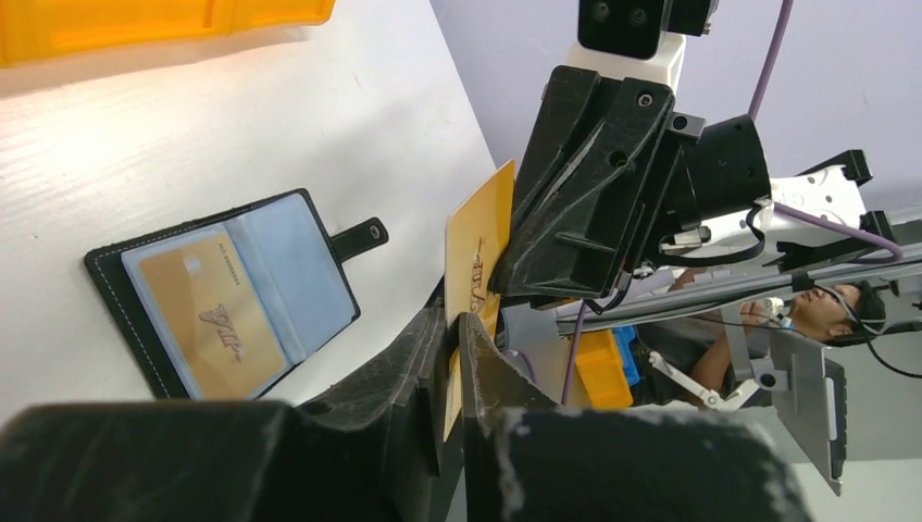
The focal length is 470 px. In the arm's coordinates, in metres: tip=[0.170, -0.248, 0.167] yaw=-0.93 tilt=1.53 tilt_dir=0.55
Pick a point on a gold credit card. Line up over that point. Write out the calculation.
Gold credit card: pixel (197, 277)
Spot straight below the gripper: (149, 390)
Offset right in the picture ~ -0.001 m
Offset up in the picture ~ 0.058 m
Picture right, in the arm's axes = (cos(yaw), sin(yaw)) = (cos(-0.93), sin(-0.93)) = (0.598, -0.802)
Picture up, in the arm's axes = (-sin(yaw), cos(yaw)) = (0.802, 0.598)
Move = offset right * picture right + offset up * picture up = -0.001 * (0.598, -0.802) + 0.058 * (0.802, 0.598) = (0.046, 0.035) m
Goal = tip + move = (0.170, -0.248) + (0.046, 0.035) = (0.216, -0.213) m
Length of the move = sqrt(0.046**2 + 0.035**2) = 0.058 m
Already lined up (within 0.02 m)? 0.058 >= 0.02, so no
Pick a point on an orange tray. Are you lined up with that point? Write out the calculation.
Orange tray: pixel (49, 27)
Spot straight below the gripper: (149, 390)
Offset right in the picture ~ -0.104 m
Offset up in the picture ~ 0.105 m
Picture right, in the arm's axes = (cos(yaw), sin(yaw)) = (cos(-0.93), sin(-0.93)) = (0.598, -0.802)
Picture up, in the arm's axes = (-sin(yaw), cos(yaw)) = (0.802, 0.598)
Move = offset right * picture right + offset up * picture up = -0.104 * (0.598, -0.802) + 0.105 * (0.802, 0.598) = (0.022, 0.146) m
Goal = tip + move = (0.170, -0.248) + (0.022, 0.146) = (0.192, -0.102) m
Length of the move = sqrt(0.022**2 + 0.146**2) = 0.148 m
Lined up (within 0.02 m)? 0.148 >= 0.02, so no
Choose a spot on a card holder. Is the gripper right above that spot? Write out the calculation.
Card holder: pixel (225, 290)
Spot straight below the gripper: (149, 390)
Offset right in the picture ~ 0.017 m
Offset up in the picture ~ 0.060 m
Picture right, in the arm's axes = (cos(yaw), sin(yaw)) = (cos(-0.93), sin(-0.93)) = (0.598, -0.802)
Picture up, in the arm's axes = (-sin(yaw), cos(yaw)) = (0.802, 0.598)
Move = offset right * picture right + offset up * picture up = 0.017 * (0.598, -0.802) + 0.060 * (0.802, 0.598) = (0.058, 0.022) m
Goal = tip + move = (0.170, -0.248) + (0.058, 0.022) = (0.228, -0.226) m
Length of the move = sqrt(0.058**2 + 0.022**2) = 0.062 m
Lined up (within 0.02 m)? 0.062 >= 0.02, so no
